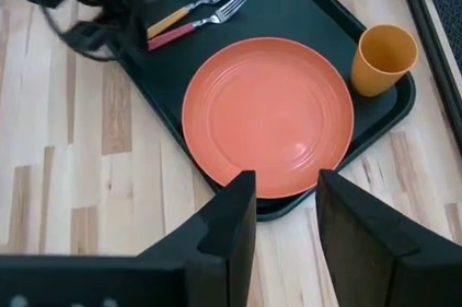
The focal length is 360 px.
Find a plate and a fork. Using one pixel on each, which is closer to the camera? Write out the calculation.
Plate: pixel (266, 102), depth ≈ 56.3 cm
Fork: pixel (228, 10), depth ≈ 62.8 cm
Comparison: 56.3 < 62.8
Closer: plate
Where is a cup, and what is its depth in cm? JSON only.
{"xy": [385, 57], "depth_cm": 53.5}
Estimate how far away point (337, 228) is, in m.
0.083
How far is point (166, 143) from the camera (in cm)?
55.2
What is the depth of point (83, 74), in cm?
59.5
